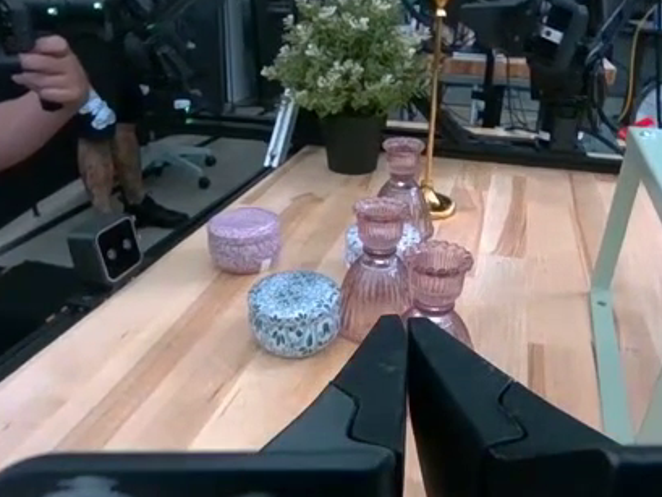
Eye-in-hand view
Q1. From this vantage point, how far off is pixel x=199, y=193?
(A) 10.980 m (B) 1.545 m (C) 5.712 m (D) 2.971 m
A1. (D) 2.971 m

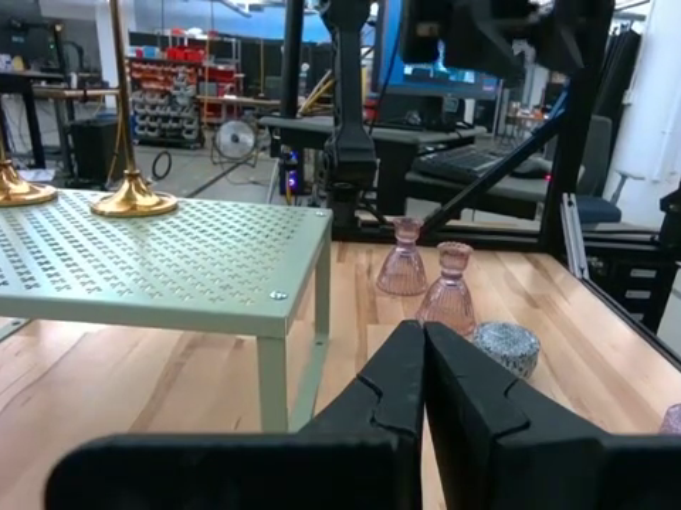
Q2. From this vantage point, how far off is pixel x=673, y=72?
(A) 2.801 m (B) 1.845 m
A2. (A) 2.801 m

